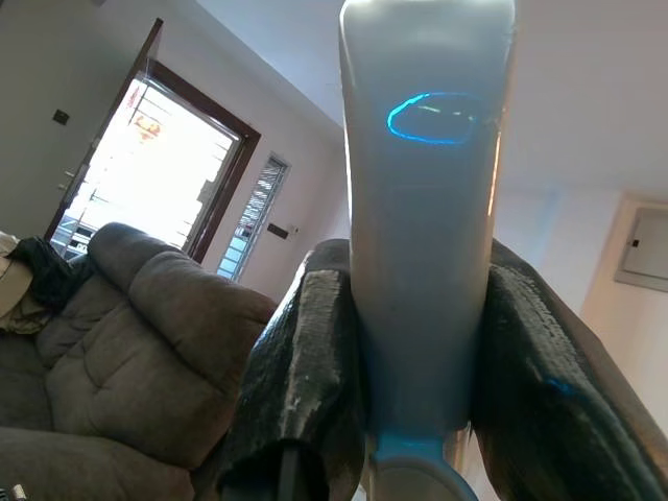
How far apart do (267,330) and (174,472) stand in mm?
964

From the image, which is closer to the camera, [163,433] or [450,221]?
[450,221]

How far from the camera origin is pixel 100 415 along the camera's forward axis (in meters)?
0.890

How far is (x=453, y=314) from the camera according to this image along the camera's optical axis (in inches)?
2.48

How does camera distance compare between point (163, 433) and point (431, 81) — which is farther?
point (163, 433)

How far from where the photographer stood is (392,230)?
61 millimetres

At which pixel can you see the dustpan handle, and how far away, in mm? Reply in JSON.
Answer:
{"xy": [429, 208], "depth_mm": 60}

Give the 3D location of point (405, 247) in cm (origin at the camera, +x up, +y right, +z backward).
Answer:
(0.0, 1.0, -6.1)

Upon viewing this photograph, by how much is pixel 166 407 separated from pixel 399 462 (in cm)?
92.5

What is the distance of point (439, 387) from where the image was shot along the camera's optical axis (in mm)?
66

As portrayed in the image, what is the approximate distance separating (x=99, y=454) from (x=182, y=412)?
0.163m

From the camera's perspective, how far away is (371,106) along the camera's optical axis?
6.3cm

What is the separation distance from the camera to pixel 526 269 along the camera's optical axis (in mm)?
67

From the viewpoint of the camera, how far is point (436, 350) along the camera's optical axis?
6.4 cm

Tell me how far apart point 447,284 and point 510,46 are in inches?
1.50

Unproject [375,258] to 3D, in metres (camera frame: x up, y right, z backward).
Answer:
(-0.002, 0.006, -0.063)

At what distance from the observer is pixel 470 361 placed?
66 mm
